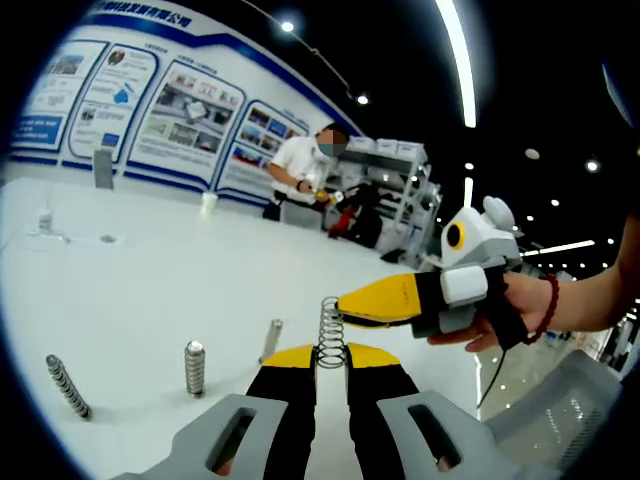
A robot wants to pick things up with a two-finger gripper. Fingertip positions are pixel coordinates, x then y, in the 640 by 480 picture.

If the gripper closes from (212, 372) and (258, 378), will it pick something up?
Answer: No

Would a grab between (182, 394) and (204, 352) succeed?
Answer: Yes

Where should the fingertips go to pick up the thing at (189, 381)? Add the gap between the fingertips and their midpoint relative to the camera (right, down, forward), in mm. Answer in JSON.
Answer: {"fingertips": [[171, 369], [218, 375]], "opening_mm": 38, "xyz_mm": [-98, 97, 117]}

